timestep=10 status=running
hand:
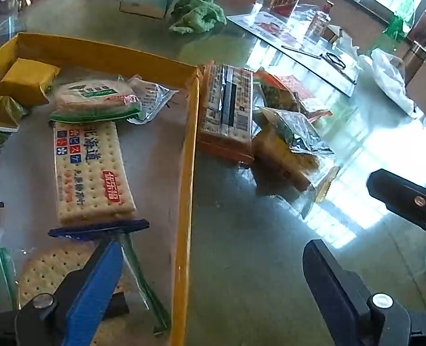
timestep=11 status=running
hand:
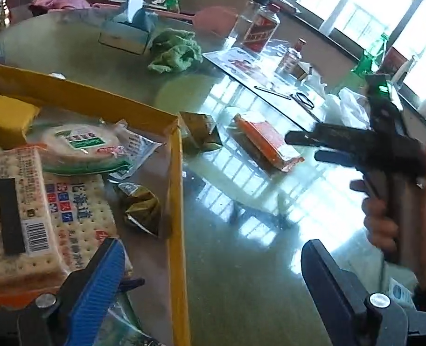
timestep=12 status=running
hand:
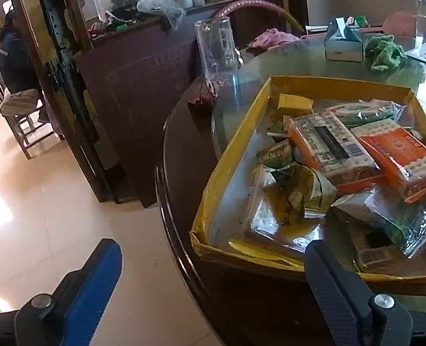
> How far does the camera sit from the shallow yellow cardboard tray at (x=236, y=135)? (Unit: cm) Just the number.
31.9
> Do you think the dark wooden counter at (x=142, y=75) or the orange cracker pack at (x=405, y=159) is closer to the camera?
orange cracker pack
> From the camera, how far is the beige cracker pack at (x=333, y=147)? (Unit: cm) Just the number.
26.6
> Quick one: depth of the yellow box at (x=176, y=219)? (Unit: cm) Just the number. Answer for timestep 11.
24.1
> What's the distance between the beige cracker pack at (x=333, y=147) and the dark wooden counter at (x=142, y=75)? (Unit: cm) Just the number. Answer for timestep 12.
123.5
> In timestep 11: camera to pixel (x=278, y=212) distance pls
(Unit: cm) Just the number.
39.6
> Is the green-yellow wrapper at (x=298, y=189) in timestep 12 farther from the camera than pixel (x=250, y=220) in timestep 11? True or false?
False.
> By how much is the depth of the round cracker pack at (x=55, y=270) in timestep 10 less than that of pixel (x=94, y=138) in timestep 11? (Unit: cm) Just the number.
9.6
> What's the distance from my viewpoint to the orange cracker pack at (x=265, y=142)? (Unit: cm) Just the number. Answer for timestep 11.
43.2
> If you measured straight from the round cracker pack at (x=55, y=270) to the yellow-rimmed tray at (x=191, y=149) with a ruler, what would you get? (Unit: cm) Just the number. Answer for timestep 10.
14.0
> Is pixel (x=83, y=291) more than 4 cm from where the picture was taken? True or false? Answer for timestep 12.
True.
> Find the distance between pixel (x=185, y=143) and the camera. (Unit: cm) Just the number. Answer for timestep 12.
46.5
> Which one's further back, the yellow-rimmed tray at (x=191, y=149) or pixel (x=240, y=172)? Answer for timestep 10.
pixel (x=240, y=172)
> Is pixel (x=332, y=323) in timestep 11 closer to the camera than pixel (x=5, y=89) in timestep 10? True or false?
True.
